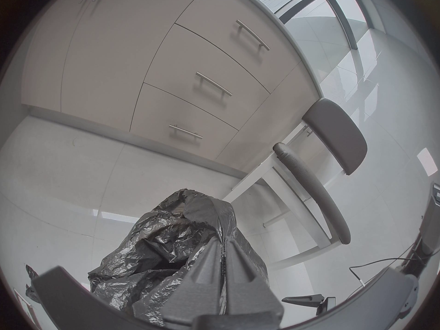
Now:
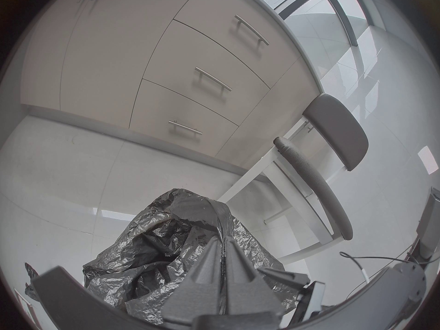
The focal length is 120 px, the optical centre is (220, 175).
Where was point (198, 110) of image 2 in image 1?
[199, 115]
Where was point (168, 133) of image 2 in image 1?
[168, 137]
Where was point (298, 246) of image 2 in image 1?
[297, 250]
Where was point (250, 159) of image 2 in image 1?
[249, 162]
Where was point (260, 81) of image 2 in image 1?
[260, 86]
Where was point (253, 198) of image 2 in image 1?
[253, 201]
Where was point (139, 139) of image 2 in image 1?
[139, 142]
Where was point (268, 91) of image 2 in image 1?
[268, 96]
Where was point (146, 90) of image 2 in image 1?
[147, 94]
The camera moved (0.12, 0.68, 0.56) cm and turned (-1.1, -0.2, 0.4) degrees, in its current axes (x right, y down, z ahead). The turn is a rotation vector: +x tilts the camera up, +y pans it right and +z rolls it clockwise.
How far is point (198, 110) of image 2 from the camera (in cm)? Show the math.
In image 1: (199, 115)
Lens distortion: too large to triangulate
Depth by eye ≈ 44.8 cm
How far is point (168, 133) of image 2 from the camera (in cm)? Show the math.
In image 1: (168, 137)
Lens distortion: too large to triangulate
Depth by eye ≈ 49.2 cm
